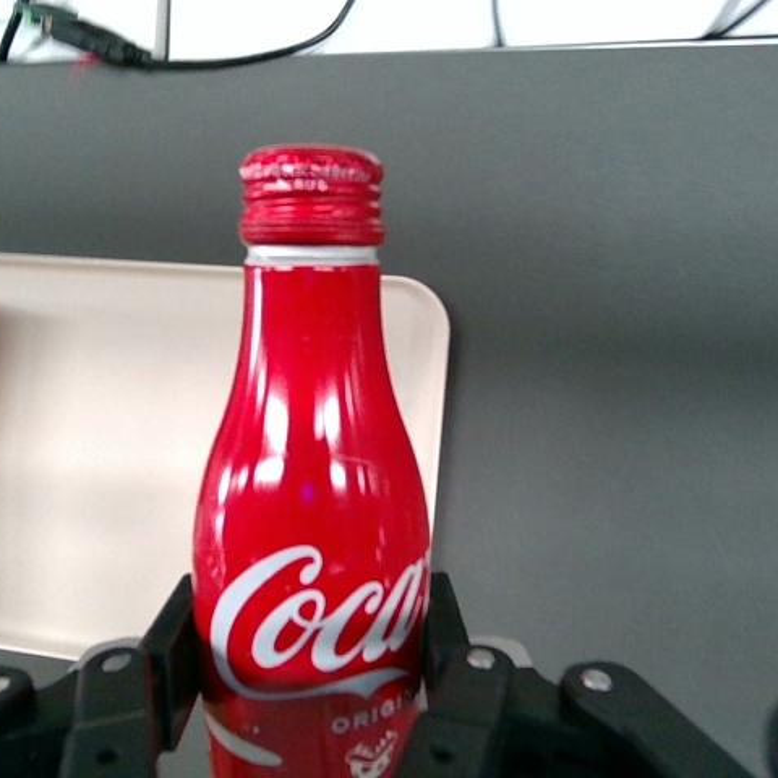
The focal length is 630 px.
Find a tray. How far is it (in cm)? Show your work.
Location: (102, 357)
Opposite edges: (59, 656), (72, 258)
Size in pixels = sqrt((72 - 59)^2 + (656 - 258)^2) = 398 px
Actual size ≈ 27.1 cm
Distance from the camera = focal length * actual size / size in pixels = 630 * 27.1 / 398 = 42.9 cm
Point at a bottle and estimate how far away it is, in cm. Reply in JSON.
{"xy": [312, 519], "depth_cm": 10.7}
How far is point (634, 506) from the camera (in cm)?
37.5
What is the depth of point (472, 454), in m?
0.39
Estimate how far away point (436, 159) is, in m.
0.40
